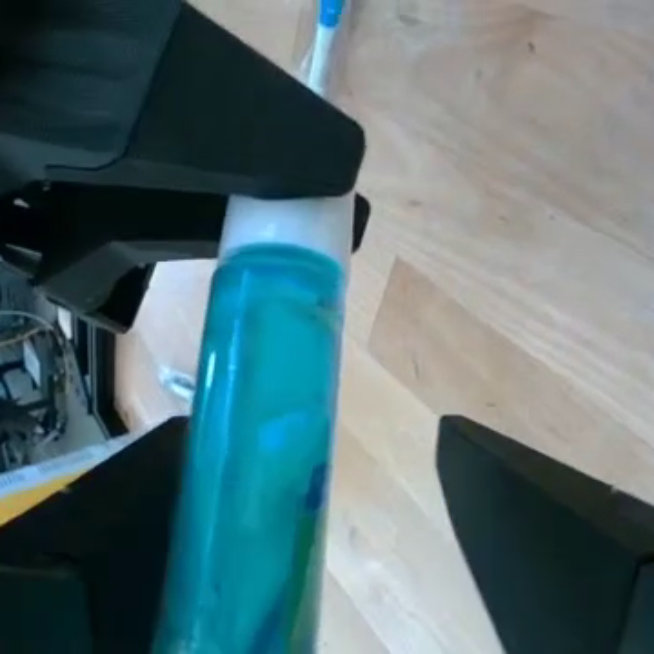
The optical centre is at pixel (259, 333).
How far and in which direction is the teal tube from the gripper's fingertips? Give it as x, y, z in centimeters using camera axes x right, y down, z forward.
Answer:
(-1.2, 1.2, -3.5)
